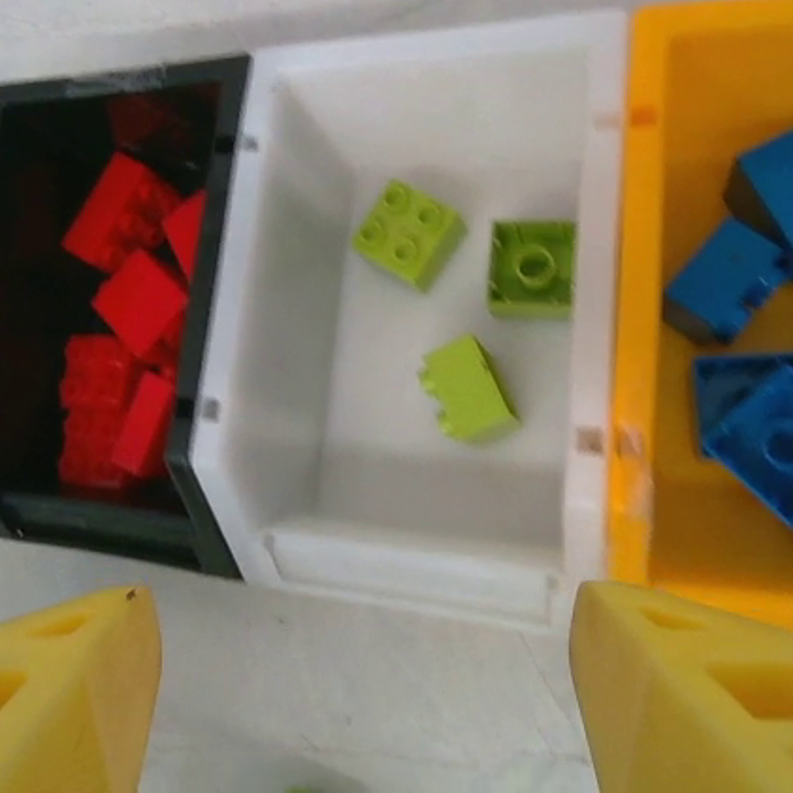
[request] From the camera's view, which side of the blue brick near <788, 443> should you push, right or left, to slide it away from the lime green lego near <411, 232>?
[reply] Left
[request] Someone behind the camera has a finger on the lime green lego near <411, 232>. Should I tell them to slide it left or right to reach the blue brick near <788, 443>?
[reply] Right
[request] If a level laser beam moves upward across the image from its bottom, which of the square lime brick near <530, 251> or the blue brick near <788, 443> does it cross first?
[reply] The blue brick
